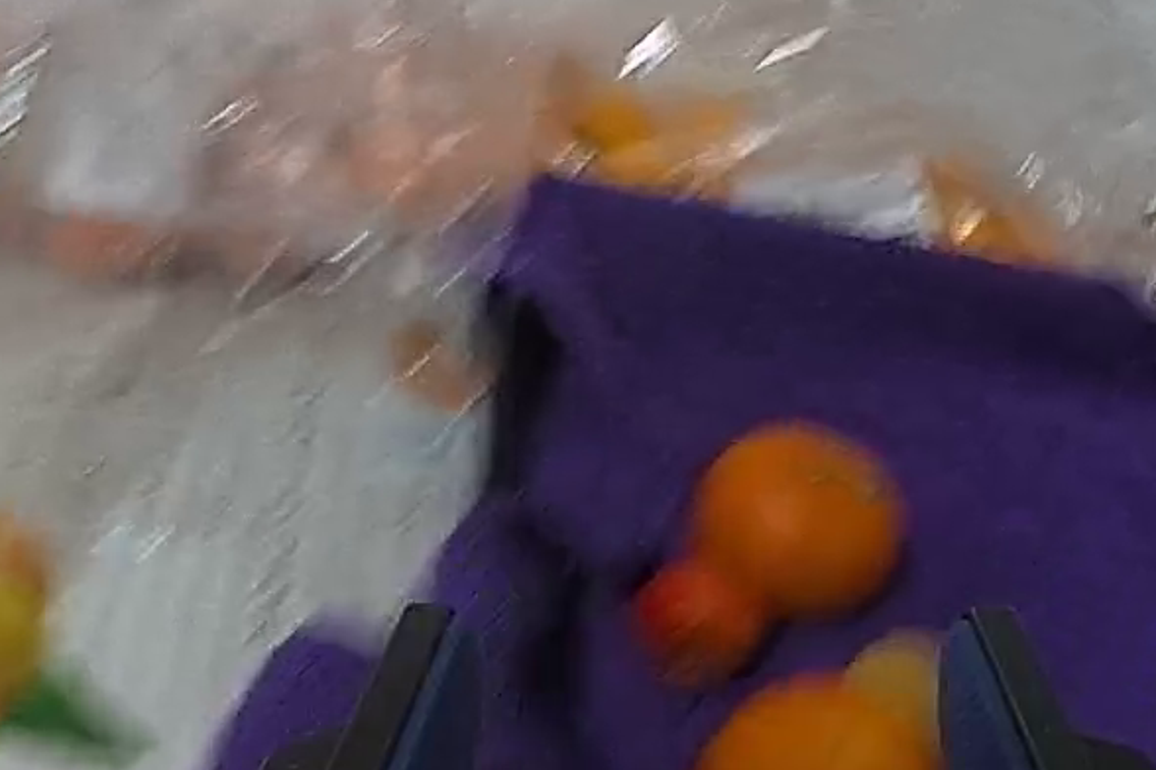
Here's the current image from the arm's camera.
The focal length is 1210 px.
Someone facing the camera is told to glance toward the orange located at (801, 511). With 12 o'clock straight ahead, should they glance nearer 3 o'clock or 9 o'clock?
9 o'clock
If someone accidentally deleted half the image and the orange located at (801, 511) vanished, which half went, right or left?
right
